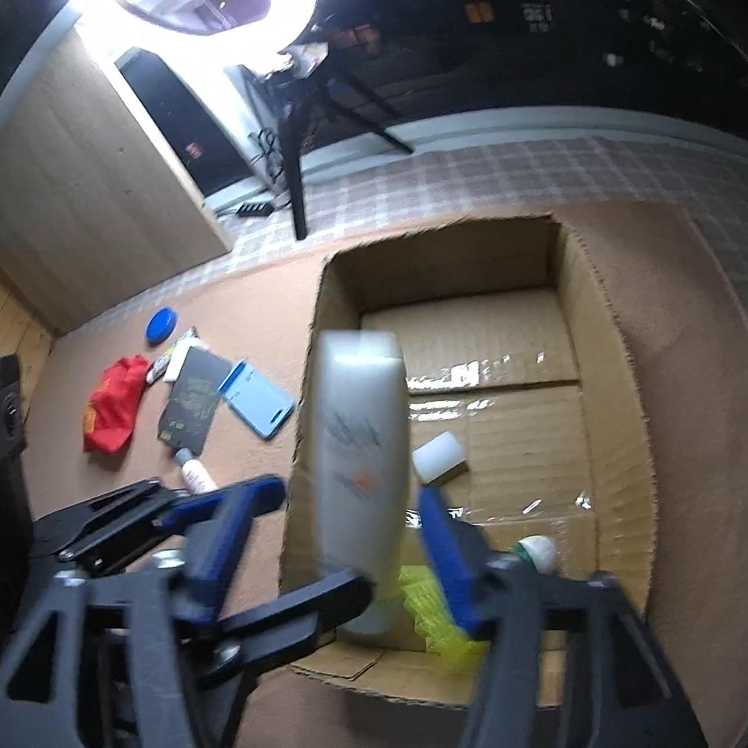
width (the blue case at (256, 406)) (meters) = 0.041
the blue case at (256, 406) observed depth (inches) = 11.3
